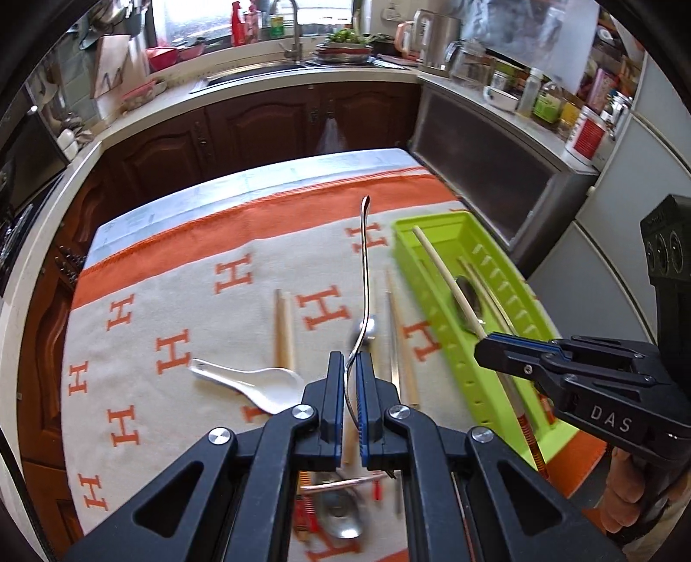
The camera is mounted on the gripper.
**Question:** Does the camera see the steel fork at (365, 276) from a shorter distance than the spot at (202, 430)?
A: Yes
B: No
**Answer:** B

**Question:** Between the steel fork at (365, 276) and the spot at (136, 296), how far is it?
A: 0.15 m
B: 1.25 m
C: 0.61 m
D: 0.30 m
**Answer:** D

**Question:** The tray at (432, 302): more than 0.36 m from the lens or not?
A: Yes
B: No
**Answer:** B

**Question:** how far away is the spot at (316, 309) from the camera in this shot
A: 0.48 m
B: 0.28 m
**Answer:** B

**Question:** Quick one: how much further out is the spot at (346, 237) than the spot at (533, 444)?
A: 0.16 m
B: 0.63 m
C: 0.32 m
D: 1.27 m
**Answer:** A

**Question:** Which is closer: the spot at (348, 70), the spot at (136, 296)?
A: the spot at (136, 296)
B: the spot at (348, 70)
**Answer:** A

